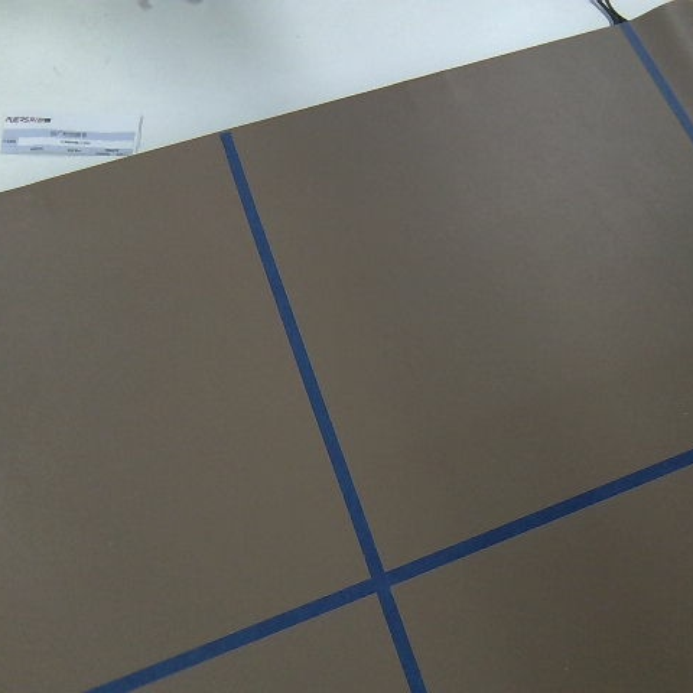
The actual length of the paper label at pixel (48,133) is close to 14.0cm.
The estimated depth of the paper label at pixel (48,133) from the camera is 69.8cm.
